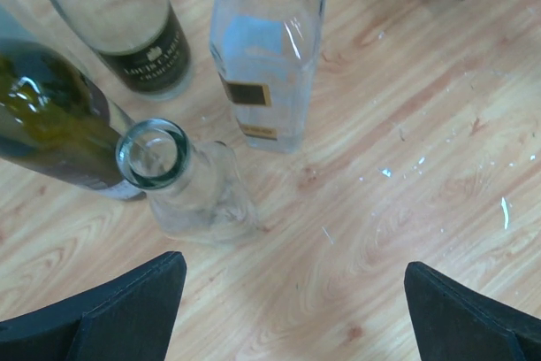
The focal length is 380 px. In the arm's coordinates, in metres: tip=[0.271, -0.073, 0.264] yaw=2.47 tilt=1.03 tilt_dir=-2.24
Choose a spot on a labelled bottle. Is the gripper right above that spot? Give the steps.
Labelled bottle: pixel (31, 111)
Going straight down, the gripper lands at: (294, 271)
Error right in the picture ~ -0.147 m
Error up in the picture ~ 0.082 m
Picture right, in the arm's axes = (cos(yaw), sin(yaw)) = (cos(2.47), sin(2.47)) = (-0.783, 0.622)
Picture up, in the arm's axes = (-sin(yaw), cos(yaw)) = (-0.622, -0.783)
Move = error right * picture right + error up * picture up = -0.147 * (-0.783, 0.622) + 0.082 * (-0.622, -0.783) = (0.064, -0.156) m
Goal = tip + move = (0.271, -0.073) + (0.064, -0.156) = (0.335, -0.229) m
Distance to move = sqrt(0.064**2 + (-0.156)**2) = 0.169 m
Lined up (within 0.02 m)? 0.169 >= 0.02, so no
